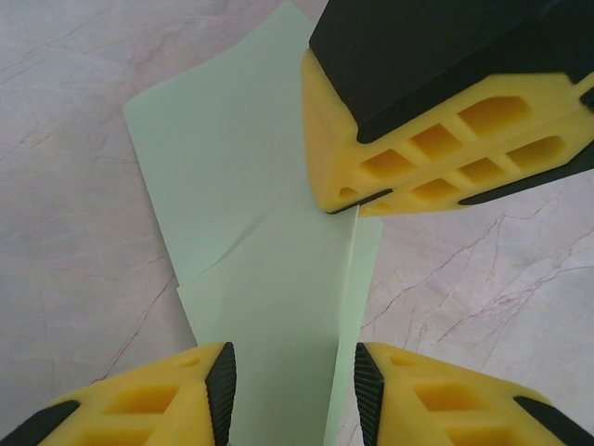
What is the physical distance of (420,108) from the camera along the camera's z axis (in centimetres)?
6.2

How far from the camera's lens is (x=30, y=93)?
168mm

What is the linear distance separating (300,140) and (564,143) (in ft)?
0.40

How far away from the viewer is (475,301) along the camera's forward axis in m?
0.16

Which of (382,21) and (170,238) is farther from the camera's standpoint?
(170,238)

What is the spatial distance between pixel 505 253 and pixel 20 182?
0.725 feet

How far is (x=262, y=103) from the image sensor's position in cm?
18.9

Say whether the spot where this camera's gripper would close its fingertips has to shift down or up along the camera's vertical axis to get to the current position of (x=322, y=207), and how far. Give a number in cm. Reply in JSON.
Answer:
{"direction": "up", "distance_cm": 4.0}

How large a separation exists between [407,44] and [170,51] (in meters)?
0.17

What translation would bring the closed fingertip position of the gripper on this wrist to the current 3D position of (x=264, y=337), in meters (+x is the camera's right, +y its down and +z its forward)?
(-0.011, 0.006, 0.038)

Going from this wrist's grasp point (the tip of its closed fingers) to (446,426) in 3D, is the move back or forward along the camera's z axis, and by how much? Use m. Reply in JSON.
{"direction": "back", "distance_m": 0.036}

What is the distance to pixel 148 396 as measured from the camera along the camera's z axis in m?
0.07

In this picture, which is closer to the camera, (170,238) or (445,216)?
(170,238)

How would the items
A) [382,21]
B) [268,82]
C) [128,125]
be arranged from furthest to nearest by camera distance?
1. [268,82]
2. [128,125]
3. [382,21]

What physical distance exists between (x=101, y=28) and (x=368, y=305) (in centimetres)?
20.0

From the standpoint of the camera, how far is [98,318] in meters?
0.13

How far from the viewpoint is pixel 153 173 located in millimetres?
161

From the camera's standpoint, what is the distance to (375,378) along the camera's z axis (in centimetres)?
7.8

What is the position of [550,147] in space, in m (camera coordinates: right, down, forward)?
(0.054, -0.016, 0.076)

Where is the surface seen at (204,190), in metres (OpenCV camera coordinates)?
(-0.038, -0.015, 0.161)

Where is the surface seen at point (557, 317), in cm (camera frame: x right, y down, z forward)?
(12.4, 4.3, 16.8)

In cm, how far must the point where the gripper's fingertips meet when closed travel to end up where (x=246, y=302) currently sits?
4.8

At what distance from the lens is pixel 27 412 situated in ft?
0.37

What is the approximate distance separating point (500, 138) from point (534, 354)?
0.13 metres

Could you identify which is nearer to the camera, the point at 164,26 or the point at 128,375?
the point at 128,375

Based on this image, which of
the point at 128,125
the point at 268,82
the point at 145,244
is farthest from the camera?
the point at 268,82

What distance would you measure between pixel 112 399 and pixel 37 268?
0.09m
